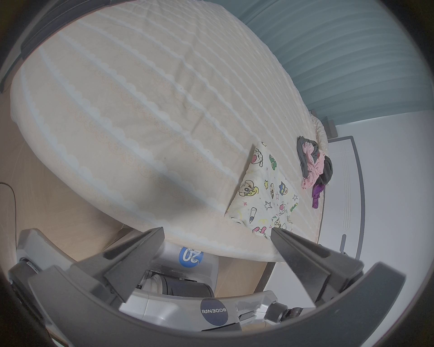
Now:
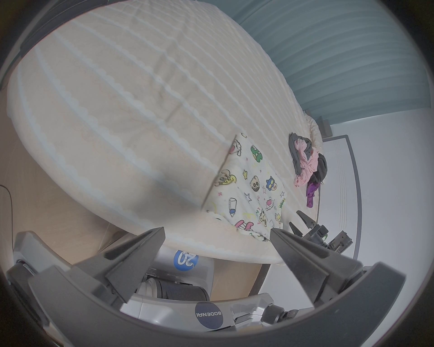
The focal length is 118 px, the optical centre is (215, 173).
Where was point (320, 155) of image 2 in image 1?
[326, 157]
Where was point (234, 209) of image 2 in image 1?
[253, 217]
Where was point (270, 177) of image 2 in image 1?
[281, 182]
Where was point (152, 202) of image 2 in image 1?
[183, 211]
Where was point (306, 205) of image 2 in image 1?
[312, 206]
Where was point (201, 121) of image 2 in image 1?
[222, 131]
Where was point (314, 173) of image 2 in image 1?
[320, 175]
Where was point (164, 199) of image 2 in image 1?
[193, 208]
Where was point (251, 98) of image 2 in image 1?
[263, 104]
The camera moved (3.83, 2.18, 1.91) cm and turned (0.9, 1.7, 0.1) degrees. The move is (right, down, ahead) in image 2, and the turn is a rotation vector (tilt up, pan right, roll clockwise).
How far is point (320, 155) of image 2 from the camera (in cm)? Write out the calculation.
In image 1: (326, 157)
Lens distortion: too large to triangulate
Estimated depth ≈ 63.1 cm
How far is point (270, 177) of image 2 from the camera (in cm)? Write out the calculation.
In image 1: (281, 182)
Lens distortion: too large to triangulate
Estimated depth ≈ 33.7 cm
